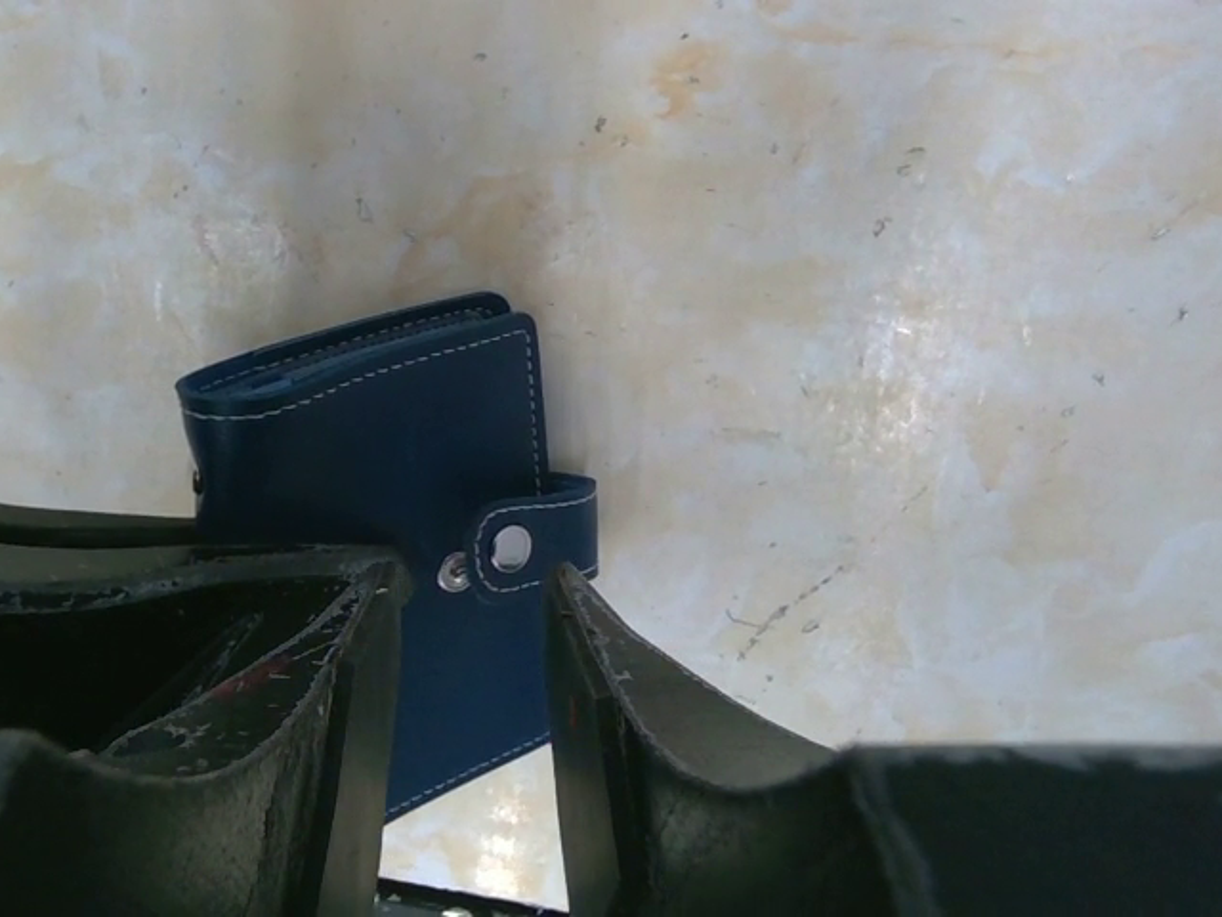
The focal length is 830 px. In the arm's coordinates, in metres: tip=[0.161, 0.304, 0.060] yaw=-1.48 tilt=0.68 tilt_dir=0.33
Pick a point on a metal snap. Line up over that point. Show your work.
Metal snap: pixel (512, 543)
Where the gripper would land: (492, 544)
Offset right in the image ≈ 0.003 m
Offset up in the image ≈ -0.001 m
Image right, in the arm's axes = (cos(yaw), sin(yaw)) = (cos(-1.48), sin(-1.48)) = (0.091, -0.996)
Image up, in the arm's axes = (-sin(yaw), cos(yaw)) = (0.996, 0.091)
Move = offset right × image right + offset up × image up = 0.003 × (0.091, -0.996) + (-0.001) × (0.996, 0.091) = (-0.001, -0.003) m
Target = tip + move = (0.161, 0.304) + (-0.001, -0.003) = (0.160, 0.301) m
Length of the move = √((-0.001)² + (-0.003)²) = 0.003 m
Already lined up (within 0.02 m)? 0.003 < 0.02, so yes
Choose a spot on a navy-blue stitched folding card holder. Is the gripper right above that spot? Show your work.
Navy-blue stitched folding card holder: pixel (365, 428)
Where the gripper would land: (492, 544)
Offset right in the image ≈ -0.021 m
Offset up in the image ≈ 0.025 m
Image right, in the arm's axes = (cos(yaw), sin(yaw)) = (cos(-1.48), sin(-1.48)) = (0.091, -0.996)
Image up, in the arm's axes = (-sin(yaw), cos(yaw)) = (0.996, 0.091)
Move = offset right × image right + offset up × image up = -0.021 × (0.091, -0.996) + 0.025 × (0.996, 0.091) = (0.023, 0.023) m
Target = tip + move = (0.161, 0.304) + (0.023, 0.023) = (0.184, 0.327) m
Length of the move = √(0.023² + 0.023²) = 0.033 m
Lined up (within 0.02 m)? 0.033 ≥ 0.02, so no
